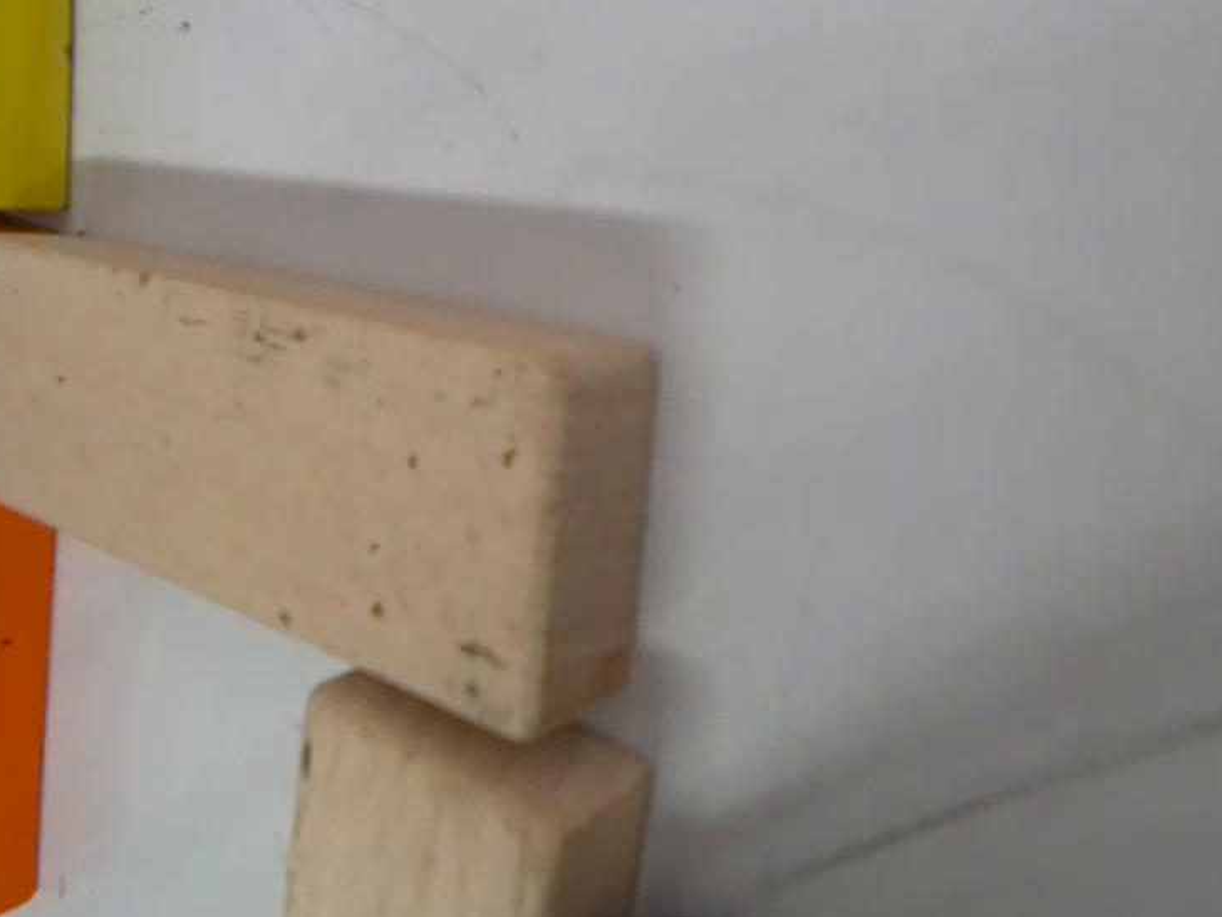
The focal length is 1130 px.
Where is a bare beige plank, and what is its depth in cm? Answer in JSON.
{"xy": [379, 468], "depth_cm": 9.2}
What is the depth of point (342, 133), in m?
0.112
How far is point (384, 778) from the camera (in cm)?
9.2
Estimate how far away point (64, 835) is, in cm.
15.0
